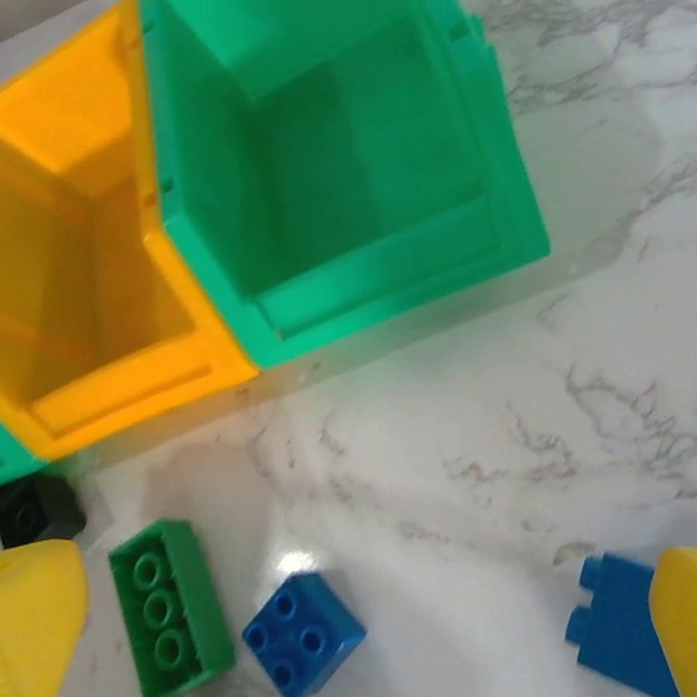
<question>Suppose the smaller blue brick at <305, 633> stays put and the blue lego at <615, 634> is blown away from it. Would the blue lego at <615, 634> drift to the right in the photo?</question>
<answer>yes</answer>
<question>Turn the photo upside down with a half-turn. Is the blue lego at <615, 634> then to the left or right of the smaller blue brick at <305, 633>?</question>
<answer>left</answer>
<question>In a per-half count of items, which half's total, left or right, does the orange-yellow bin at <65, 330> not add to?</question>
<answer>right</answer>
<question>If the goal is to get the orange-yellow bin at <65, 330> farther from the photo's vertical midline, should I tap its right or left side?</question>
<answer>right</answer>
